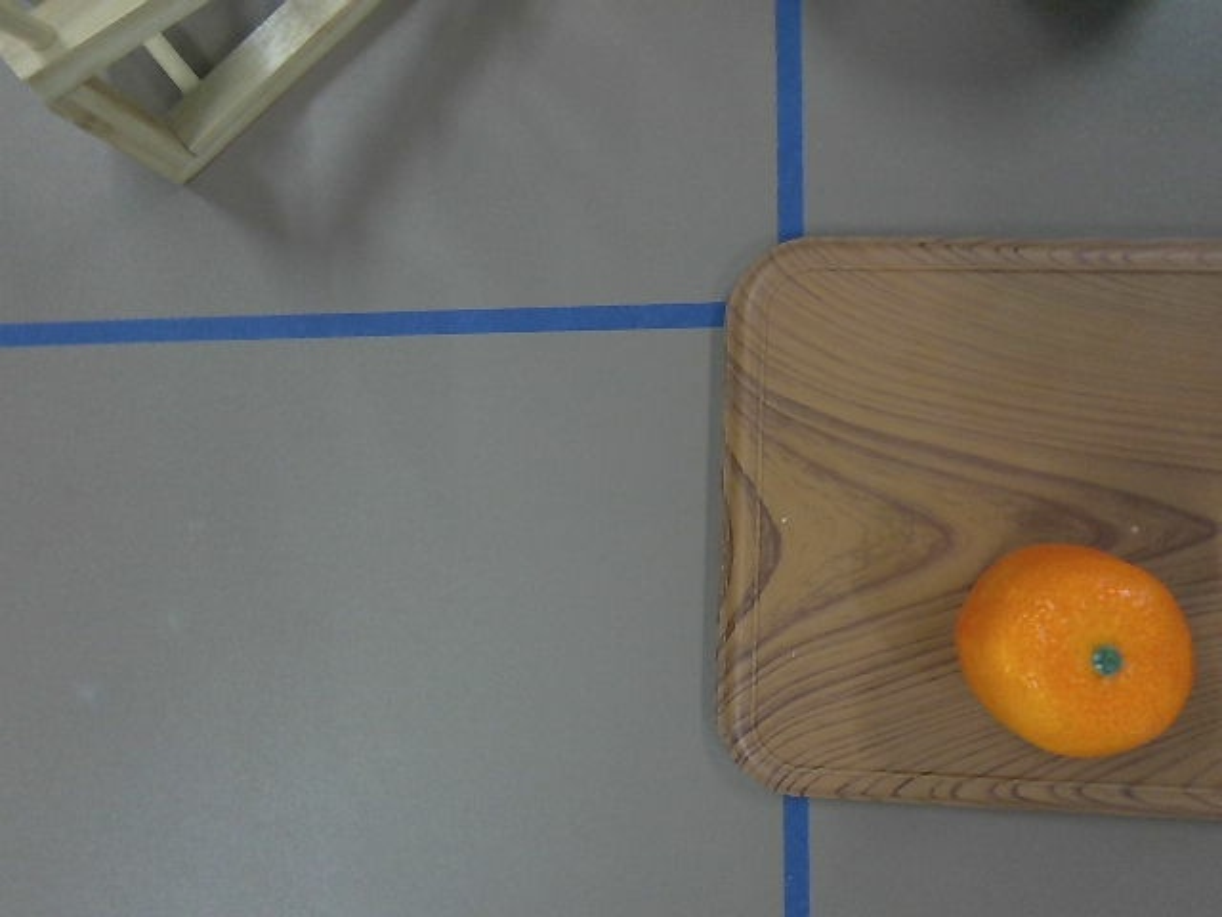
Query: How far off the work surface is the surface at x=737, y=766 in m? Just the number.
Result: 0.000
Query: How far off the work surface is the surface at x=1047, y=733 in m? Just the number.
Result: 0.057
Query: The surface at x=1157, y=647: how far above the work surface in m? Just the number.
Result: 0.059
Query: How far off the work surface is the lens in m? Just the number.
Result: 0.357
